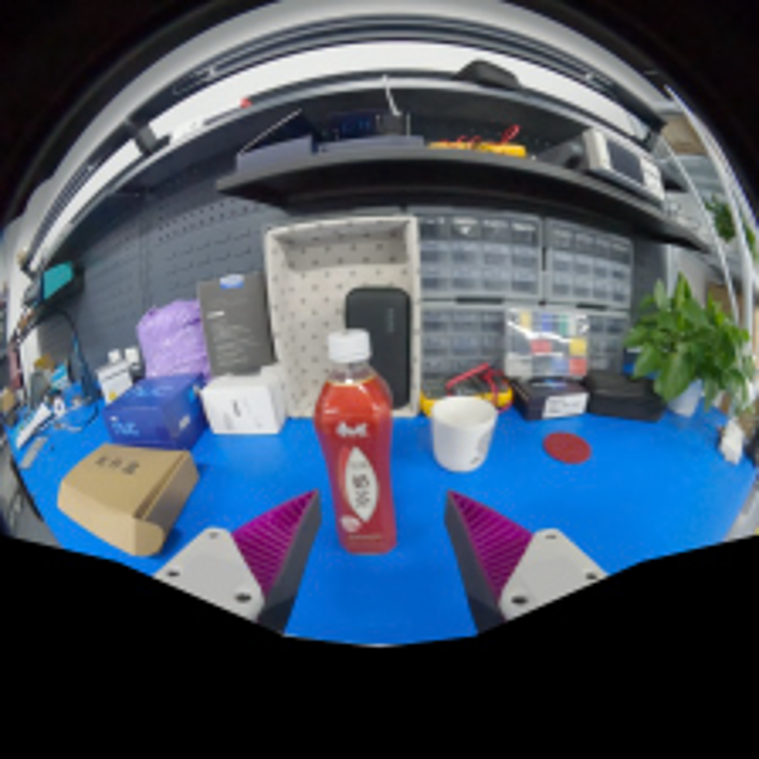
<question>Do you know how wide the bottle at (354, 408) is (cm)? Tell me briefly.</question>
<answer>The real-world width of the bottle at (354, 408) is close to 5 cm.</answer>
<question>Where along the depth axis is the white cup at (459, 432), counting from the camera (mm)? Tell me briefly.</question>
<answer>From the lens, the white cup at (459, 432) is about 351 mm away.</answer>
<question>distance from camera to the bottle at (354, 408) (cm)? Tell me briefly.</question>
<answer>From the lens, the bottle at (354, 408) is about 20 cm away.</answer>
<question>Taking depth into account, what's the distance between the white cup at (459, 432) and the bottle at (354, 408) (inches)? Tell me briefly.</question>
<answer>The Euclidean distance from the white cup at (459, 432) to the bottle at (354, 408) measures 8 in.</answer>
